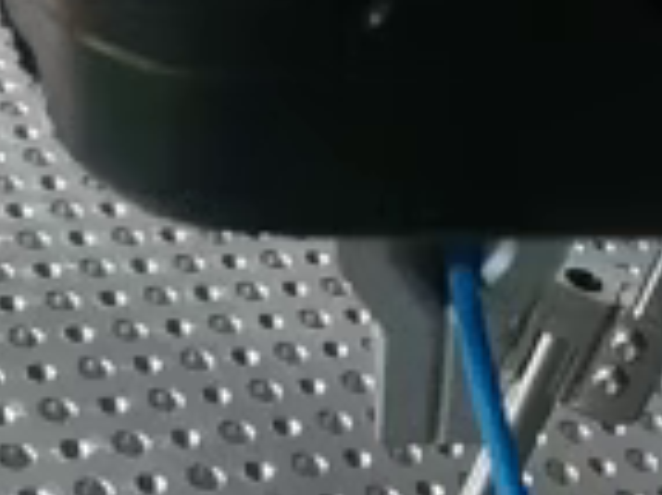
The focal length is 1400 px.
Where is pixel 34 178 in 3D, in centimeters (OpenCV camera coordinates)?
(-8.8, -2.1, 42.1)

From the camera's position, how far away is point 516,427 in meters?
0.221

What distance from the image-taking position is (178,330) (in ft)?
1.254

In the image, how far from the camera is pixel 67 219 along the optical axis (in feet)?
1.341

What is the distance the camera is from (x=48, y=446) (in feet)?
1.076

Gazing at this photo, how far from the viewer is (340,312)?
0.407 metres

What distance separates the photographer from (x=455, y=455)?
365 millimetres

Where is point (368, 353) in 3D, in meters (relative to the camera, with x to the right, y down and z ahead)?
(0.010, 0.030, 0.393)

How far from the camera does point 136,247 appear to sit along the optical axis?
1.333ft

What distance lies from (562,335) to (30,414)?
16.6 cm

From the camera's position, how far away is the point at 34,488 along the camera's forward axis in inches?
12.42

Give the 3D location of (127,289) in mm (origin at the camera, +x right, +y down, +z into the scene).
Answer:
(-56, 12, 388)

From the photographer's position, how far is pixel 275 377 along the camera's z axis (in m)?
0.373

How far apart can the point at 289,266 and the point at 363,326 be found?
0.103 feet
